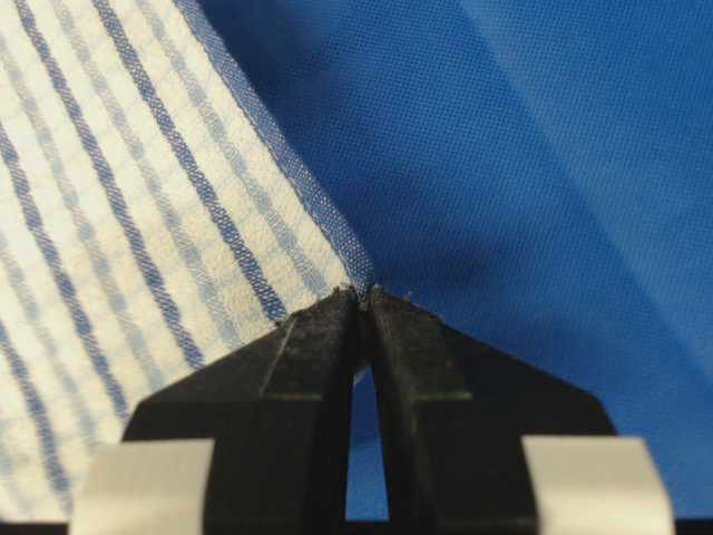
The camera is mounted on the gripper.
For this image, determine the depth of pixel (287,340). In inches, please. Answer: I'd say 4.4 inches.
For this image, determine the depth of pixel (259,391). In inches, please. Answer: I'd say 3.5 inches.
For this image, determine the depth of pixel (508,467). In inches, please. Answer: I'd say 3.1 inches.
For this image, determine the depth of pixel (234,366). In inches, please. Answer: I'd say 3.9 inches.
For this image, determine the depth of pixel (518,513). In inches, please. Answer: I'd say 3.1 inches.
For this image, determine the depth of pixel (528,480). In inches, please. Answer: I'd say 3.1 inches.
